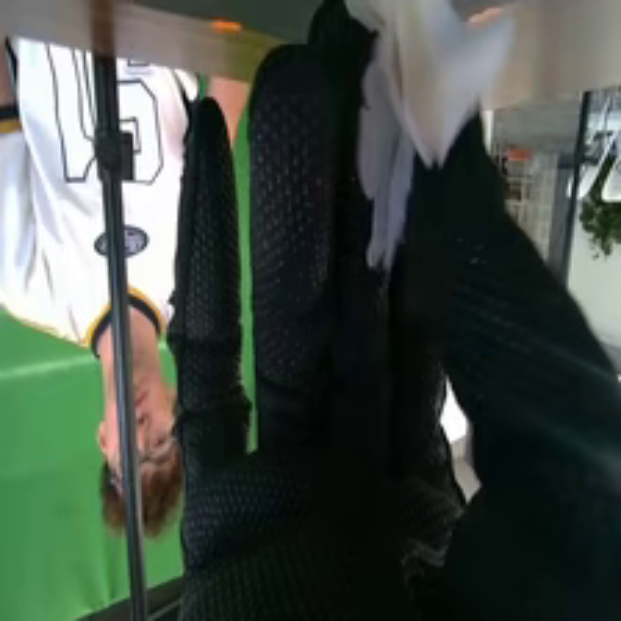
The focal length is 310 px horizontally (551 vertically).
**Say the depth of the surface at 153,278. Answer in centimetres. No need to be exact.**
69

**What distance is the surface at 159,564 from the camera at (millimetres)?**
1202

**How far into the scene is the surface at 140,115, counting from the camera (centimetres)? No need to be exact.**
59

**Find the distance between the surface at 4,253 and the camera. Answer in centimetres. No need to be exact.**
60

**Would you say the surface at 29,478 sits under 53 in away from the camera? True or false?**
true

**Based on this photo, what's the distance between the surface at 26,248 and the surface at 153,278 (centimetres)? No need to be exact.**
23

